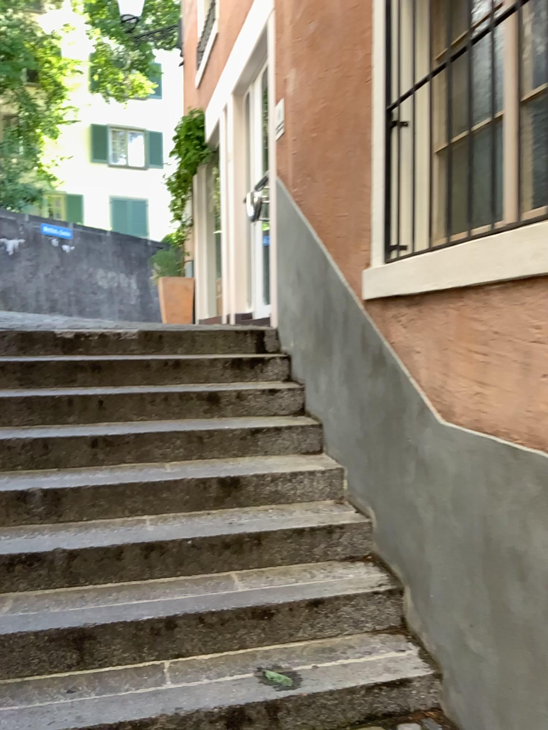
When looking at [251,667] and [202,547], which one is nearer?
[251,667]

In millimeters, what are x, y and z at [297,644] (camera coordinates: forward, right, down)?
(2207, 78, 1014)

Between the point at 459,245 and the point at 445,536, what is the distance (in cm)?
94

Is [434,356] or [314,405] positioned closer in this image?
[434,356]

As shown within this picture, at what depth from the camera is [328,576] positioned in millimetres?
2381

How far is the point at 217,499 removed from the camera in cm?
273

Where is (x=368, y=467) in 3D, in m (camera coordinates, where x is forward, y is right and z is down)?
(2.66, 0.40, 0.45)

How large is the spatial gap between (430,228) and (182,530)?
1.52 m

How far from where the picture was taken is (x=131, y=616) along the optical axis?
2.10 m

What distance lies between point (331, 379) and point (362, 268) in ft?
2.26

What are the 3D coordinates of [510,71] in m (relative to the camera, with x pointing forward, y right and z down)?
(1.83, 0.70, -0.87)

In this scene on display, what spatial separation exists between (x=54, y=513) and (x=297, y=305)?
180 centimetres

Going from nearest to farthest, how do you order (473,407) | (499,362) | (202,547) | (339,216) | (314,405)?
(499,362)
(473,407)
(202,547)
(339,216)
(314,405)

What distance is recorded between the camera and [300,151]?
139 inches

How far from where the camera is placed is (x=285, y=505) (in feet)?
8.99

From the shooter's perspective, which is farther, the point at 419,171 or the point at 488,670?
the point at 419,171

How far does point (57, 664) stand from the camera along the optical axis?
204cm

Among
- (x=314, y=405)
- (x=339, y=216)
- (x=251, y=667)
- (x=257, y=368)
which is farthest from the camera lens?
(x=257, y=368)

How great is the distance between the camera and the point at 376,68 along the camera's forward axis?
96.6 inches

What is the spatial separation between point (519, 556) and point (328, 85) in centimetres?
241

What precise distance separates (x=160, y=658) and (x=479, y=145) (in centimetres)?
208

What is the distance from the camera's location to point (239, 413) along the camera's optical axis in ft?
10.8

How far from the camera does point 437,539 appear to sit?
6.81ft
